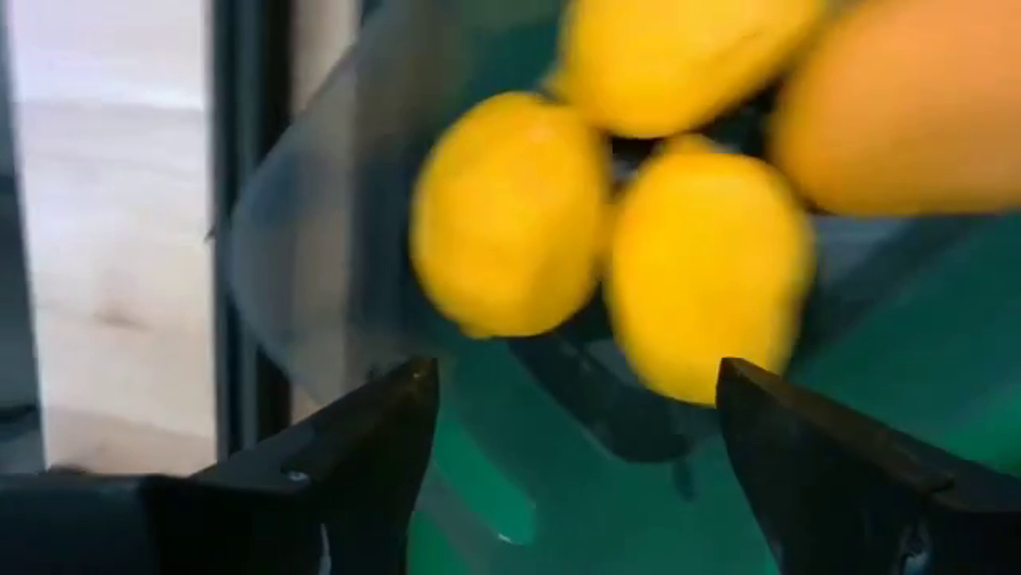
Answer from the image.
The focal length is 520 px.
The camera is separated from the yellow round fruit @ (512, 190) by 13.0 cm.
The camera is separated from the topmost yellow-orange fruit @ (664, 58) by 11.9 cm.
The breadth of the yellow round fruit @ (512, 190) is about 5.4 cm.
